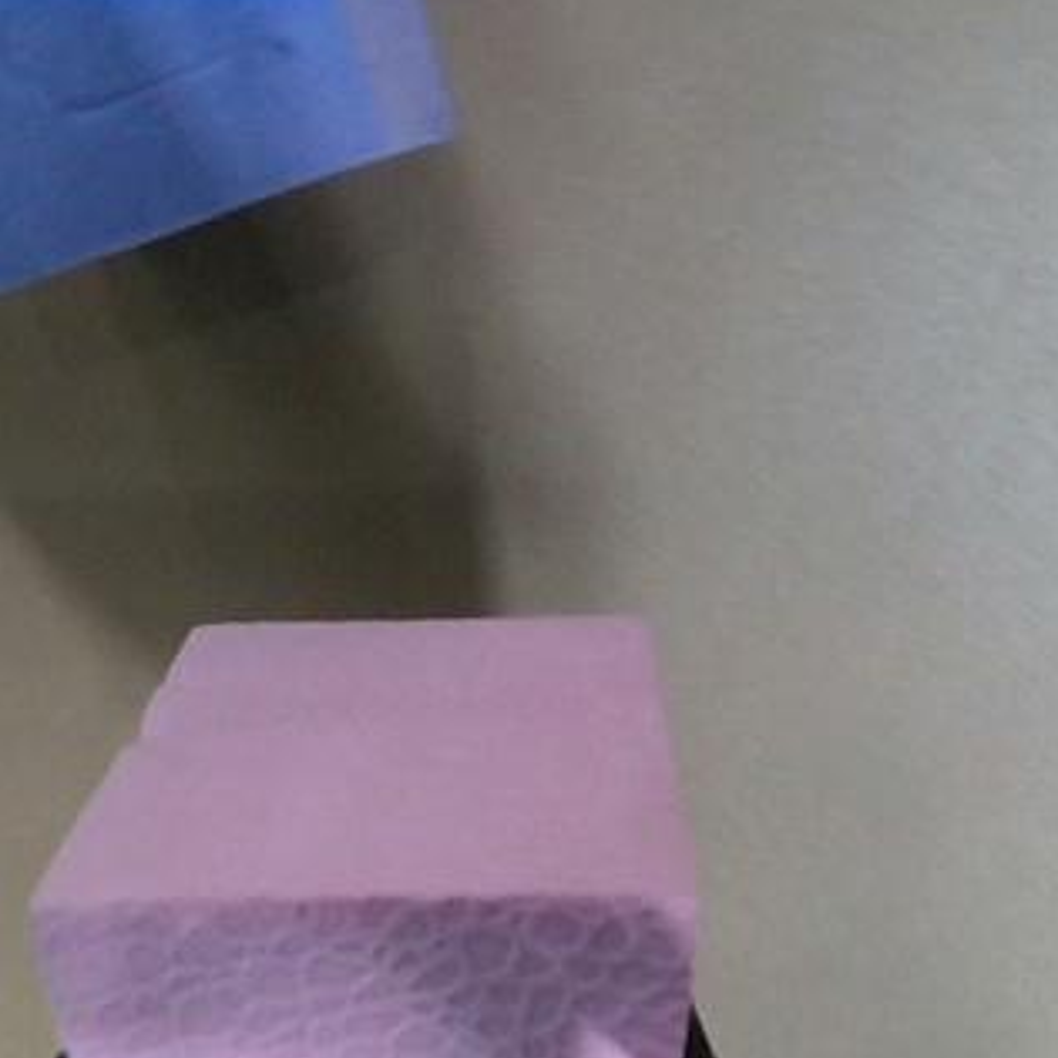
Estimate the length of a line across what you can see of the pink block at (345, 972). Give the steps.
Real size ≈ 5.7 cm
Opposite edges: (48, 972), (686, 972)
Size in pixels = 686 - 48 = 638 px
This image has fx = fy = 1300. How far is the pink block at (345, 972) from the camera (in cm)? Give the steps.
Depth = focal length · real size / size in pixels = 1300 · 5.7 / 638 = 11.6 cm
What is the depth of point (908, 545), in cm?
21.8
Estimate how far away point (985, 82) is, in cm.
19.3
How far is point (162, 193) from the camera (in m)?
0.153
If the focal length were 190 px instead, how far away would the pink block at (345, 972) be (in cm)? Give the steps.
Depth = focal length · real size / size in pixels = 190 · 5.7 / 638 = 1.7 cm
